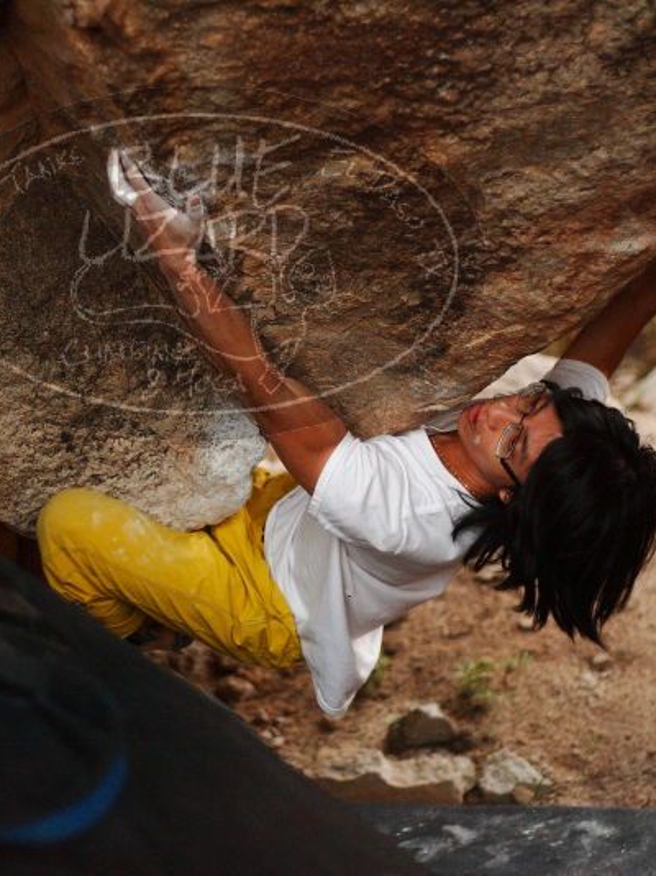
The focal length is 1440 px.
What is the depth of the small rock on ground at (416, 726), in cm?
301.4
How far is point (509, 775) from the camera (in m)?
2.873
